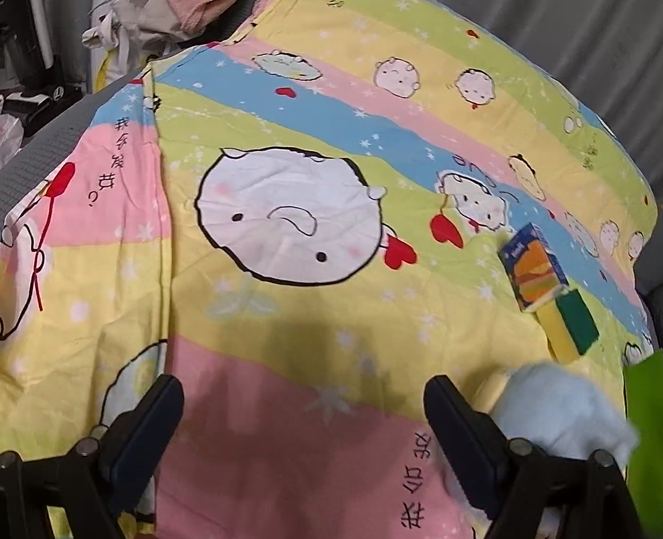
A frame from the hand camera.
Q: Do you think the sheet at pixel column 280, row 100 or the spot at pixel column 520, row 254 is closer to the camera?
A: the spot at pixel column 520, row 254
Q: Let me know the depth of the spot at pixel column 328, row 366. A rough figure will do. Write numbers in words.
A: one hundred seventy-nine millimetres
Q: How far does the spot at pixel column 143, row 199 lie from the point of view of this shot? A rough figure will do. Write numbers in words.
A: one hundred eighty-eight millimetres
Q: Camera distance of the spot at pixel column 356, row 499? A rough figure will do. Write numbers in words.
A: one hundred thirty-five millimetres
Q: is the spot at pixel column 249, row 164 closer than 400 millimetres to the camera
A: yes
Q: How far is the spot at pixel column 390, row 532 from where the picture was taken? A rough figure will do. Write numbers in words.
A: one hundred twenty-six millimetres
